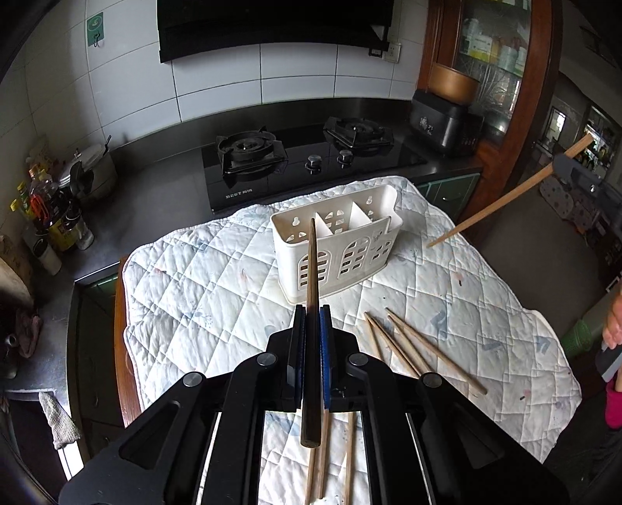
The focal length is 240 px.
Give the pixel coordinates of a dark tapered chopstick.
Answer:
[312, 279]

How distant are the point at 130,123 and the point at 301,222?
0.853m

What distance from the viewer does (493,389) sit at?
265 millimetres

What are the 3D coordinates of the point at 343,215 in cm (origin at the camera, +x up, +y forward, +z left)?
(5.5, 35.7, -4.5)

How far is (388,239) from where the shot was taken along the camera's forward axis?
0.358 meters

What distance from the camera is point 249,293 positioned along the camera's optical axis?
38.4cm

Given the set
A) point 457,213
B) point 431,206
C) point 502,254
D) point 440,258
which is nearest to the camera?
point 440,258

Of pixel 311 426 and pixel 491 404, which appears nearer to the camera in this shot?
pixel 311 426

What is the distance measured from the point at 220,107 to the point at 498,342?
3.614 ft

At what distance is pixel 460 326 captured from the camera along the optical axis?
34.8 centimetres

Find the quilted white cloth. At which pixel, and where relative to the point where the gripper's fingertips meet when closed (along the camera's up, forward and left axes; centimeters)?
(202, 295), offset (-4.1, 24.6, 19.1)

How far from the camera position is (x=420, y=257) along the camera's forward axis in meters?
0.449

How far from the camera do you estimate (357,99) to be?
3.101ft

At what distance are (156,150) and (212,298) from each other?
73.0cm

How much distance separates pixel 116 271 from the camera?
0.444 meters

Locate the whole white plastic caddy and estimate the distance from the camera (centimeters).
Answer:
(337,248), 30.2 centimeters

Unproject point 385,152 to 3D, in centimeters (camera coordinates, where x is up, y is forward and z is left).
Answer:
(35.9, 79.4, -25.9)

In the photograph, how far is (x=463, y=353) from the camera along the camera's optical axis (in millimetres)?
315

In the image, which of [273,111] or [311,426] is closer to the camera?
[311,426]

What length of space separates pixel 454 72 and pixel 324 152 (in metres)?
0.625
